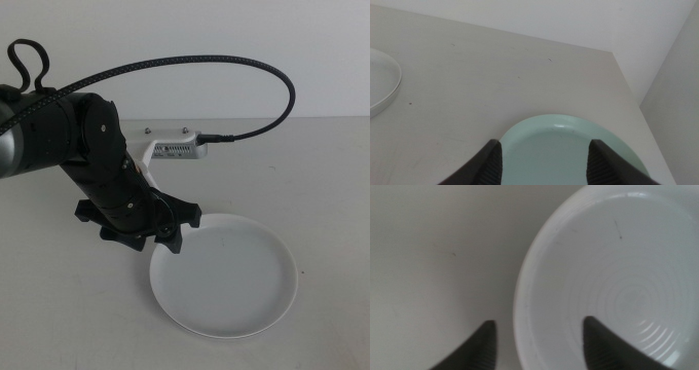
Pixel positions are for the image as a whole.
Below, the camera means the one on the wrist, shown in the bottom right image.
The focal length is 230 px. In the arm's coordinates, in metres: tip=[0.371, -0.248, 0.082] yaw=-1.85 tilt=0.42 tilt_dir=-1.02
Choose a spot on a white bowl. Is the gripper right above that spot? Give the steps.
White bowl: pixel (616, 282)
Going straight down, the gripper lands at: (524, 322)
Gap right in the image ≈ 0.071 m
Gap up in the image ≈ 0.022 m
Image right, in the arm's axes = (cos(yaw), sin(yaw)) = (cos(-1.85), sin(-1.85)) = (-0.276, -0.961)
Image up, in the arm's axes = (-sin(yaw), cos(yaw)) = (0.961, -0.276)
Move = gap right × image right + gap up × image up = 0.071 × (-0.276, -0.961) + 0.022 × (0.961, -0.276) = (0.002, -0.074) m
New position = tip + move = (0.371, -0.248) + (0.002, -0.074) = (0.373, -0.322) m
Distance to move = √(0.002² + (-0.074)²) = 0.074 m
Lined up (within 0.02 m)? 0.074 ≥ 0.02, so no
